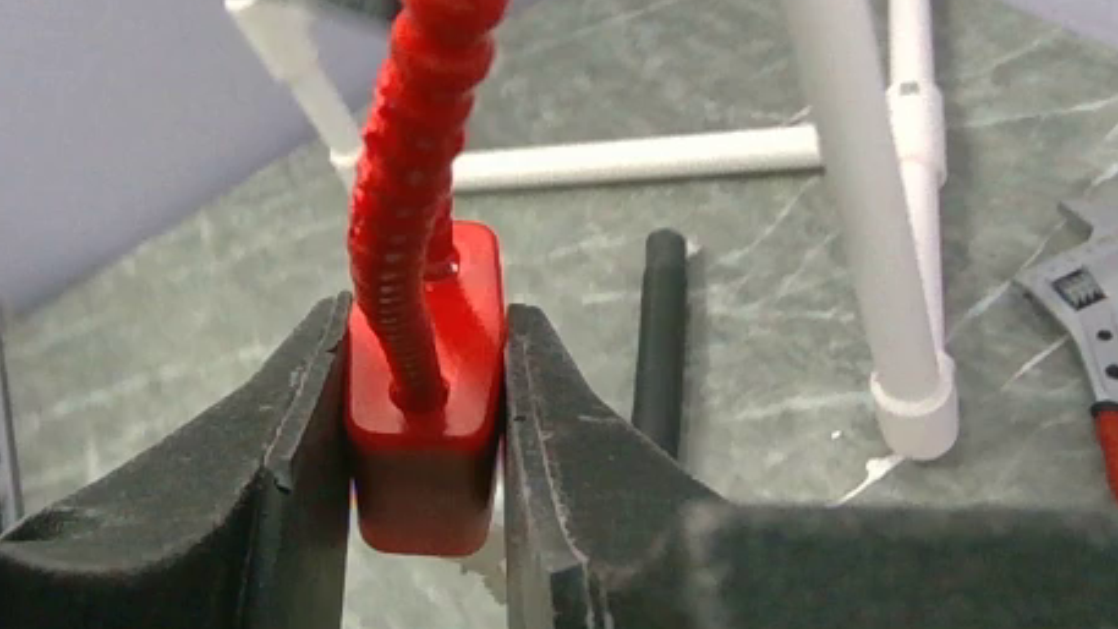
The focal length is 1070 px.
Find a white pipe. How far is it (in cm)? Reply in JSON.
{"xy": [855, 133], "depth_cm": 36.3}
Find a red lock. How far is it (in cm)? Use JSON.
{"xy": [422, 454], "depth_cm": 11.5}
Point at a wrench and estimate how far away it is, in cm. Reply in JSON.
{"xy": [1077, 282], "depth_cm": 50.9}
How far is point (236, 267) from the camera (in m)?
0.777
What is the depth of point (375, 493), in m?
0.120
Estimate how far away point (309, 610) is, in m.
0.102
